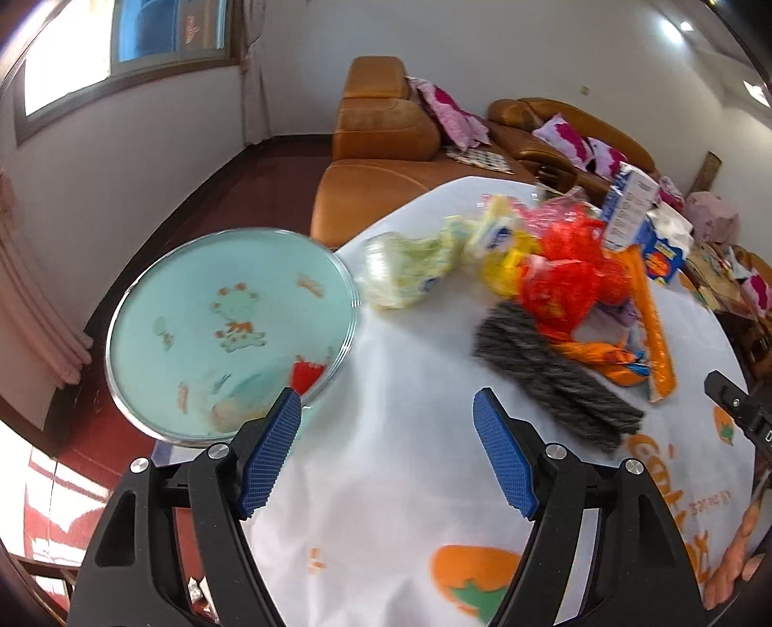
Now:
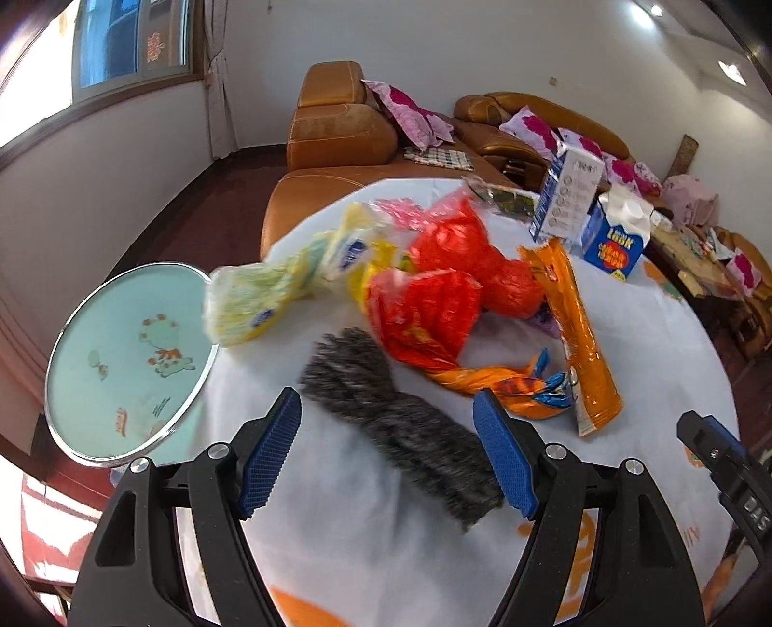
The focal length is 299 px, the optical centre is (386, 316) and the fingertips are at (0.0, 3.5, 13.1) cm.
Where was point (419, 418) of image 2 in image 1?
[578, 371]
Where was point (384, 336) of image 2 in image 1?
[528, 309]
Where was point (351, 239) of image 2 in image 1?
[498, 225]
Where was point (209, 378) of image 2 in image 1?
[354, 344]
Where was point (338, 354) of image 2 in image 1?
[512, 319]
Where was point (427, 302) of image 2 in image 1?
[563, 284]
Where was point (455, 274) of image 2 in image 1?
[582, 264]
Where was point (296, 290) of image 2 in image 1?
[448, 263]
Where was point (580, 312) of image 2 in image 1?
[650, 305]
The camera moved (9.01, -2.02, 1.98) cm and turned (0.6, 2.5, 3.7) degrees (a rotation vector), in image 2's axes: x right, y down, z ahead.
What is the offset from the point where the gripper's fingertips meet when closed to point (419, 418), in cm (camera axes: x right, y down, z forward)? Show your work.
In image 1: (578, 371)
Lens distortion: too large to triangulate
Depth by eye ≈ 13.2 cm
Right of the camera ≈ 1.5 cm
Down from the camera ≈ 4.7 cm
From the fingertips = (right, down, depth) - fingertips = (1.5, 4.7, 13.2) - (0.0, 3.5, 13.1) = (1.5, 1.2, 0.1) cm
Between the fingers? maybe
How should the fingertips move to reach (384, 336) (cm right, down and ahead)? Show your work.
In image 1: (528, 309)
Lens distortion: too large to triangulate
Depth by eye ≈ 17.7 cm
Right of the camera = (x - centre x) · depth / focal length = (384 - 386) · 17.7 / 299 = -0.1 cm
Down from the camera = (y - centre y) · depth / focal length = (336 - 316) · 17.7 / 299 = 1.2 cm
From the fingertips = (right, down, depth) - fingertips = (-0.1, 1.2, 17.7) - (0.0, 3.5, 13.1) = (-0.1, -2.3, 4.6) cm
Between the fingers? no
